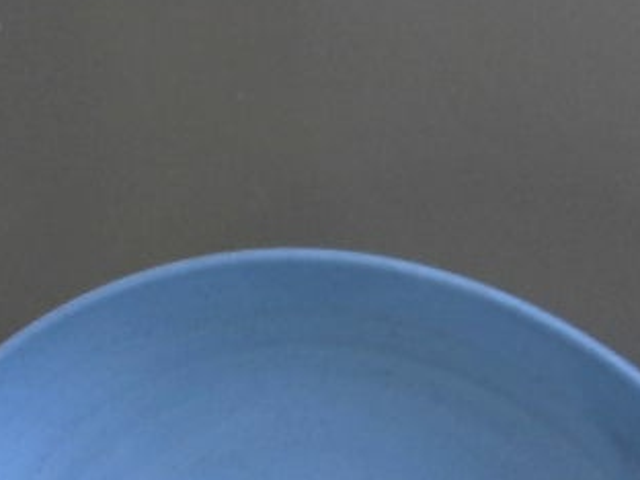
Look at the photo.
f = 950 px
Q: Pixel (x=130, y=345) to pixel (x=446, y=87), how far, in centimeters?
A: 9.6 cm
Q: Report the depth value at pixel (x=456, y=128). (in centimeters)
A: 22.4 cm
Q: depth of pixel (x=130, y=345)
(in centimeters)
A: 22.0 cm
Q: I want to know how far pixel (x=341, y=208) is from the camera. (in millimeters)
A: 229 mm
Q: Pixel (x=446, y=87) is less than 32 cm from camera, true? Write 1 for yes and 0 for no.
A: 1
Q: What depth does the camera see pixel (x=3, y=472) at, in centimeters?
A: 22.9 cm
